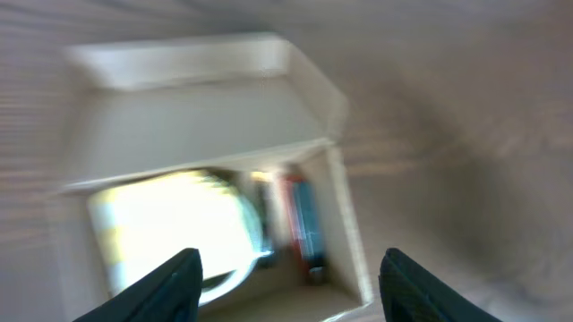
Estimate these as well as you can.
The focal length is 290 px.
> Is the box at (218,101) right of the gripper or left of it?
Pretty sure it's left.
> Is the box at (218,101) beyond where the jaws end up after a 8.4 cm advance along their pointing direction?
Yep
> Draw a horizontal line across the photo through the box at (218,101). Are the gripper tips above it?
Nope.
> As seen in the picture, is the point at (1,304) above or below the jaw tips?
In the picture, the point at (1,304) is below the jaw tips.
